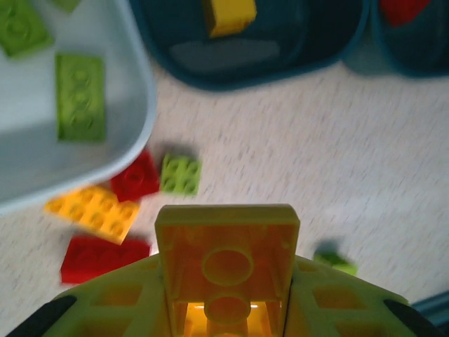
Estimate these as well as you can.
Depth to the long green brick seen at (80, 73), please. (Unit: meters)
The long green brick seen at (80, 73) sits about 0.199 meters away.

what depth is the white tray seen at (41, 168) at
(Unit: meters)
It's about 0.212 meters away.

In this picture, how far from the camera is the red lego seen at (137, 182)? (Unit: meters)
I'd estimate 0.196 meters.

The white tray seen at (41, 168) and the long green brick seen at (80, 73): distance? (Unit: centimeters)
~8.0 centimeters

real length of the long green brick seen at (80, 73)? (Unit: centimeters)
Estimated 6.3 centimeters.

